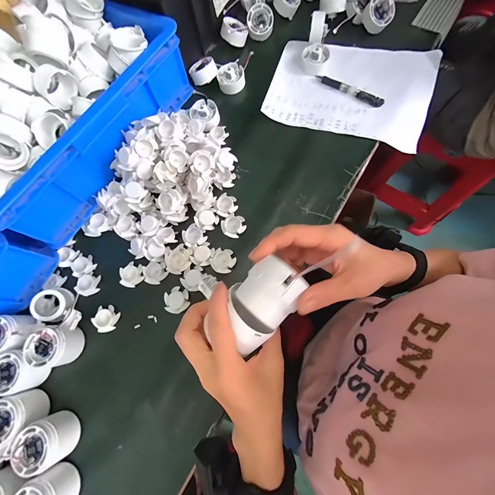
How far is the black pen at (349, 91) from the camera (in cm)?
45.2
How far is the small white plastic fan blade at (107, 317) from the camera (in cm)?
38.6
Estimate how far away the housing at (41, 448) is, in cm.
32.5
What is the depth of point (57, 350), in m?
0.34
